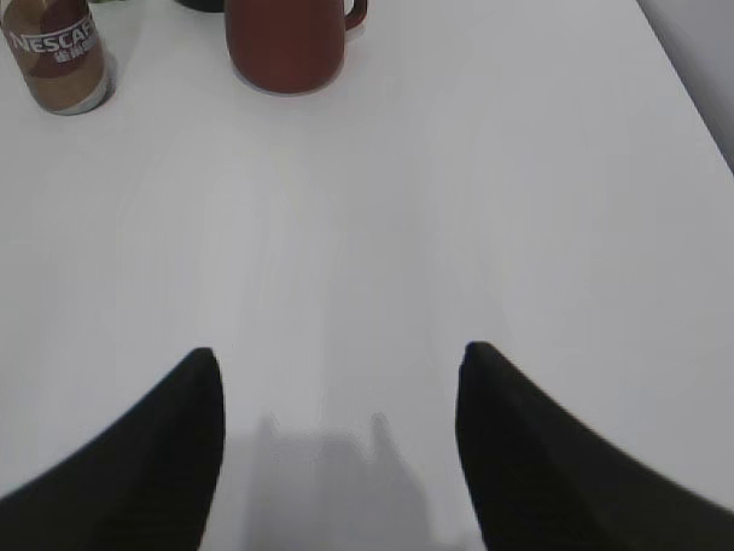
Cropping steadily from the left border, which object starts losing pixels first: the brown mug or the coffee bottle at pixel (x=51, y=35)?

the coffee bottle

Relative to the coffee bottle at pixel (x=51, y=35), does the gripper go toward or away from it when sliding slightly right in the camera's view?

away from

